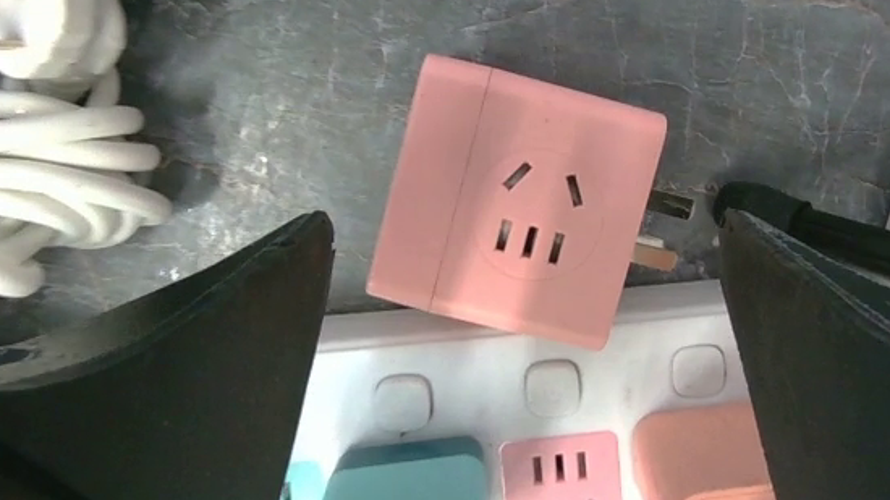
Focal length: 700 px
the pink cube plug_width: 57 mm
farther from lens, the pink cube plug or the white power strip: the white power strip
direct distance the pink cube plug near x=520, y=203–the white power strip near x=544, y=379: 62 mm
